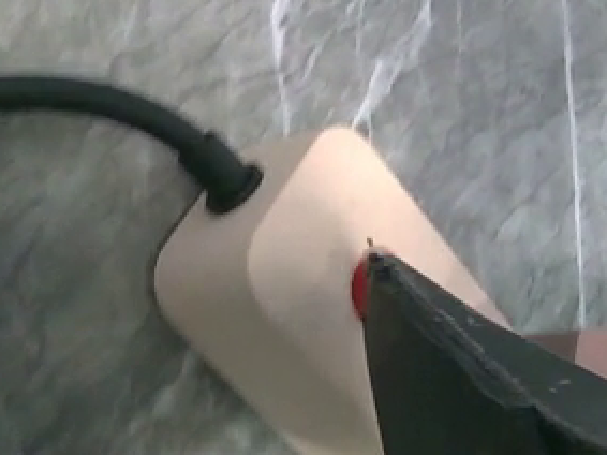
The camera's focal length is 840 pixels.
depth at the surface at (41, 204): 15.7 cm
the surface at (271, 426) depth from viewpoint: 18.6 cm
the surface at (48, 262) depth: 15.8 cm
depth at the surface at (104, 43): 16.5 cm
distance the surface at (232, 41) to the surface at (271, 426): 8.5 cm
